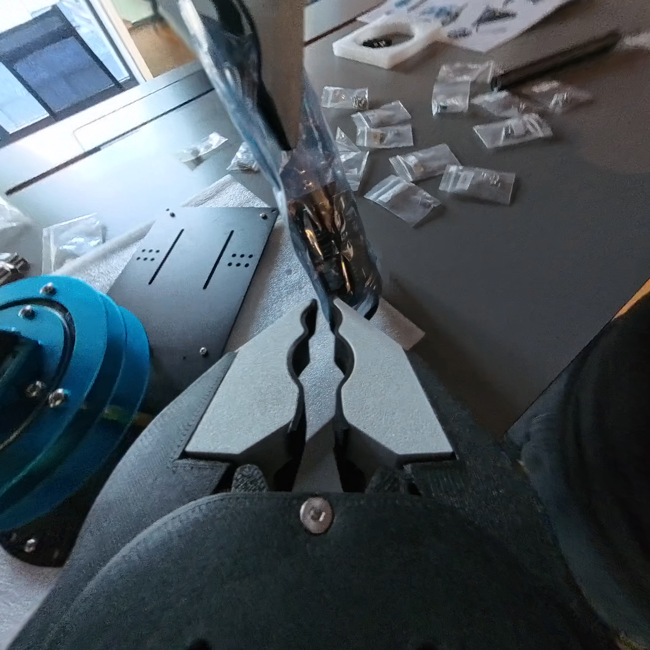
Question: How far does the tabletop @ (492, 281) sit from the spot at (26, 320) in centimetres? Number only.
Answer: 28.4

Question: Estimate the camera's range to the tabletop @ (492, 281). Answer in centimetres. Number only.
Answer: 20.2

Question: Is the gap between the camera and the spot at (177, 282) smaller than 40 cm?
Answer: yes

